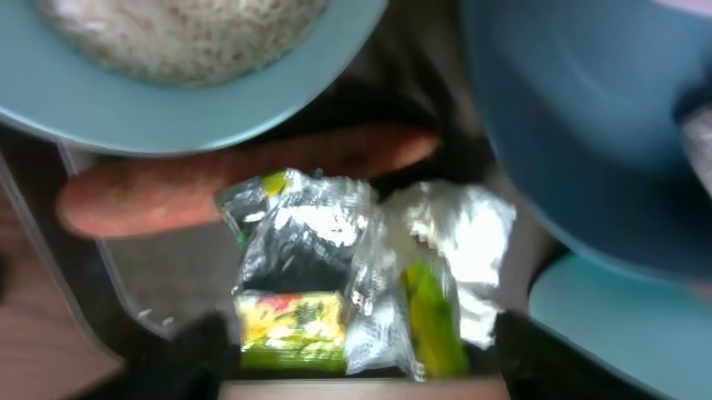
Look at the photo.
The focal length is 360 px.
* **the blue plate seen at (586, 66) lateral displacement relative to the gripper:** Right 0.081 metres
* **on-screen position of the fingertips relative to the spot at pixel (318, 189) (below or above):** Below
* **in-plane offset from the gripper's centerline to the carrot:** Left 0.074 metres, up 0.021 metres
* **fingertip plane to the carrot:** 0.036 metres
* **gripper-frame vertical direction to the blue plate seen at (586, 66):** Up
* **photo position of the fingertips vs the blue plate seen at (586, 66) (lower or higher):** Lower
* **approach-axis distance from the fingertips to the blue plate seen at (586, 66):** 0.064 metres
